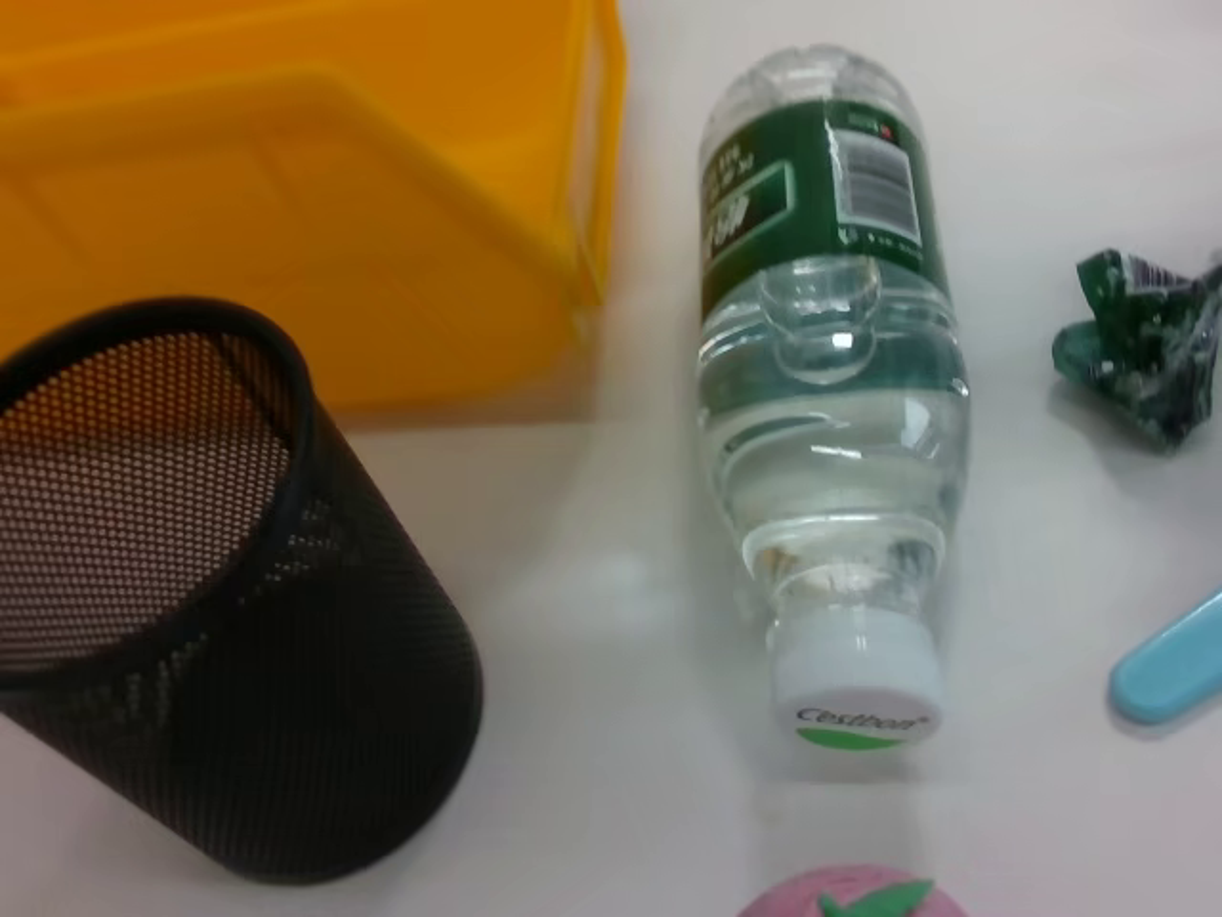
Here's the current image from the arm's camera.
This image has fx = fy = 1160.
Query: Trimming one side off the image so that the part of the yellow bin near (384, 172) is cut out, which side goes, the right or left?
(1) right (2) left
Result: (2) left
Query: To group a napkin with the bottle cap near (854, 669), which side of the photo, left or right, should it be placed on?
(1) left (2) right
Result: (2) right
